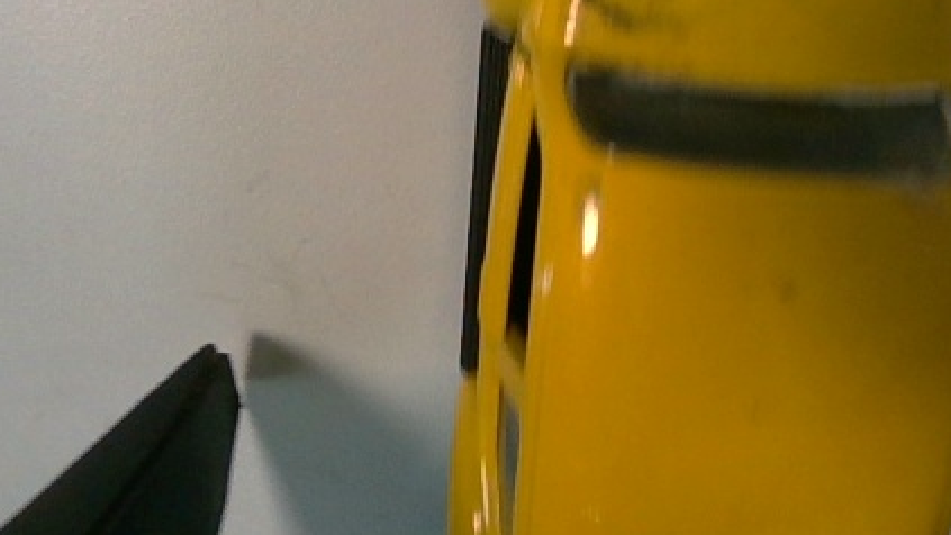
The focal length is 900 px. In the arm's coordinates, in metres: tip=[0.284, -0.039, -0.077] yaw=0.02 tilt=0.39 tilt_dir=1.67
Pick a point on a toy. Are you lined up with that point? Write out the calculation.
Toy: pixel (758, 282)
Going straight down, the gripper lands at: (538, 355)
Gap right in the picture ~ 0.014 m
Gap up in the picture ~ 0.018 m
Picture right, in the arm's axes = (cos(yaw), sin(yaw)) = (cos(0.02), sin(0.02)) = (1.000, 0.020)
Picture up, in the arm's axes = (-sin(yaw), cos(yaw)) = (-0.020, 1.000)
Move = gap right * picture right + gap up * picture up = 0.014 * (1.000, 0.020) + 0.018 * (-0.020, 1.000) = (0.014, 0.018) m
New position = tip + move = (0.284, -0.039) + (0.014, 0.018) = (0.298, -0.021) m
Length of the move = sqrt(0.014**2 + 0.018**2) = 0.023 m
Lined up (within 0.02 m)? 0.023 >= 0.02, so no
